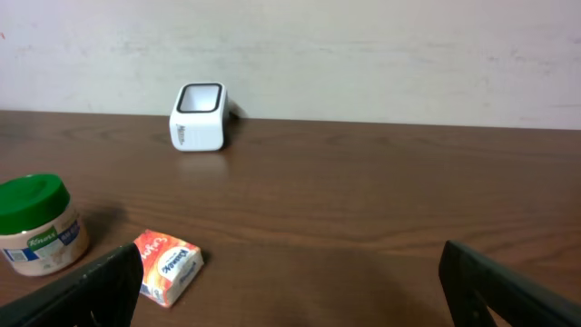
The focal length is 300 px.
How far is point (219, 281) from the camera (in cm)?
28.6
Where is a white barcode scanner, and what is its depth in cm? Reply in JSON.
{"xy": [198, 117], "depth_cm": 47.7}
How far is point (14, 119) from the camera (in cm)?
64.4
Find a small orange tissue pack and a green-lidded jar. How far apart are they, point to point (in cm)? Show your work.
Small orange tissue pack: pixel (172, 260), depth ≈ 27.3 cm
Green-lidded jar: pixel (43, 232), depth ≈ 27.0 cm
Difference across the image ≈ 12.3 cm
Depth difference = 27.3 − 27.0 = 0.3 cm
Total distance = √(difference across the image² + depth difference²) = √(12.3² + 0.3²) = 12.3 cm
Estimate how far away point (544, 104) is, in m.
0.535
